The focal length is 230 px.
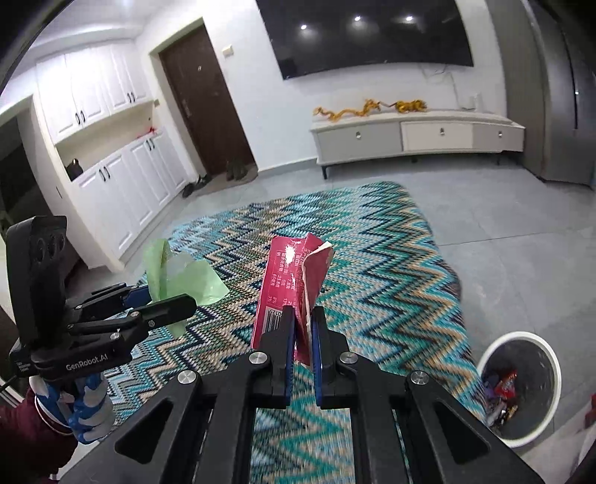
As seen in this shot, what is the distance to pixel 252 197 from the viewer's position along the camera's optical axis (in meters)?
1.799

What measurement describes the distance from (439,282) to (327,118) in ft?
5.413

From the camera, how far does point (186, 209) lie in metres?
2.195

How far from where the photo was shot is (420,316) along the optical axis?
217 mm

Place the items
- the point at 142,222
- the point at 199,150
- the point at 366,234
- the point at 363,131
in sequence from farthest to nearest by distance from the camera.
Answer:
the point at 199,150, the point at 142,222, the point at 363,131, the point at 366,234

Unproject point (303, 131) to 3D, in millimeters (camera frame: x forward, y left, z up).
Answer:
(1709, -7, 1004)

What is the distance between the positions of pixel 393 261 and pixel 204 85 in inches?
109.47

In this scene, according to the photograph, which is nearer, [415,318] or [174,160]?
[415,318]

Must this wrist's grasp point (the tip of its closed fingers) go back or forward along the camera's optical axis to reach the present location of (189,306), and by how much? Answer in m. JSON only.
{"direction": "forward", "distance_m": 0.022}

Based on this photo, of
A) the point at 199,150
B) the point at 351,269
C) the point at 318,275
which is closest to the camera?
the point at 318,275

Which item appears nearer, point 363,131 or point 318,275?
point 318,275

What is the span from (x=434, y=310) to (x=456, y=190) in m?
1.331

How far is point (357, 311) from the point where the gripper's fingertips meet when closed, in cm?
13.7

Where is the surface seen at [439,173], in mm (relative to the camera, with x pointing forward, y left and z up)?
(1359, -971, 568)

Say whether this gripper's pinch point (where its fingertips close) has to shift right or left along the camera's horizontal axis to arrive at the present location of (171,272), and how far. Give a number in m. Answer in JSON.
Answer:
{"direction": "left", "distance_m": 0.108}

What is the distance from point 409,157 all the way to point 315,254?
195.3cm

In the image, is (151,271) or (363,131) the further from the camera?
(363,131)

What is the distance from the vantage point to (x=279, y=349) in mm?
85

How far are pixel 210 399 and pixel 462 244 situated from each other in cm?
109.4

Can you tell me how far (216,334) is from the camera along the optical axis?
275mm

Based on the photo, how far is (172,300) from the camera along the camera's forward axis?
0.470 ft

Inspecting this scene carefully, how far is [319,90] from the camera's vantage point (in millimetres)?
1444

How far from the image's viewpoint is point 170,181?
228.3 centimetres

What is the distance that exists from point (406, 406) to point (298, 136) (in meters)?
1.980

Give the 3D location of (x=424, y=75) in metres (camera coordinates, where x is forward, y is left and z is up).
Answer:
(1.181, -0.941, 1.375)

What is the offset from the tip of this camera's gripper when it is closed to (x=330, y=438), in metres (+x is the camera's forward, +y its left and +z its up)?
(0.020, -0.023, -0.123)

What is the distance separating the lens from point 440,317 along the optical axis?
0.206 metres
